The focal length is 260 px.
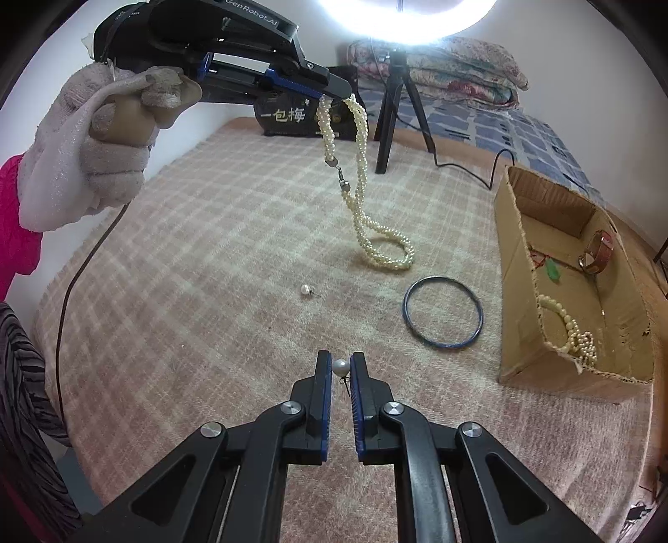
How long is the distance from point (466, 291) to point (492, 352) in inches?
2.37

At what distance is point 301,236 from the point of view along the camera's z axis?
0.872 feet

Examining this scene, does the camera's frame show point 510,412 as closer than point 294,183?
Yes

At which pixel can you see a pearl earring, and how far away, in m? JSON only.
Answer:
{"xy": [340, 368], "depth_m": 0.127}

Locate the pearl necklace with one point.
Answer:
(359,184)

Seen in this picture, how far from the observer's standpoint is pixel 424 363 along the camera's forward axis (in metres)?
0.18

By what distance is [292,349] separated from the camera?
7.54 inches

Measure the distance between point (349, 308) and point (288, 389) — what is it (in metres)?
0.08

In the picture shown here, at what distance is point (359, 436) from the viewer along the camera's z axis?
0.219ft

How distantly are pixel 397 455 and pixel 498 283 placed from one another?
0.21m

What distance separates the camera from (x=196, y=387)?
0.17 metres

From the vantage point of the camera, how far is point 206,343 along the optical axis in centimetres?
19.7

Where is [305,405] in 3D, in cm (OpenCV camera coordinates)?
(-1.0, 3.7, 7.6)

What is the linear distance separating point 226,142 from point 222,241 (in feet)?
1.23

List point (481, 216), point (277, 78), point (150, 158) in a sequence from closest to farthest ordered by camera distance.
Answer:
point (277, 78) < point (481, 216) < point (150, 158)

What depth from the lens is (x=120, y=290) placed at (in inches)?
9.68

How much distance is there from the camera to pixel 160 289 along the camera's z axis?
0.783ft

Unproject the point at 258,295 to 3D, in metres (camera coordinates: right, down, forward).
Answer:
(-0.069, 0.004, 0.223)

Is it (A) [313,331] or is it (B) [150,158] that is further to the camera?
(B) [150,158]
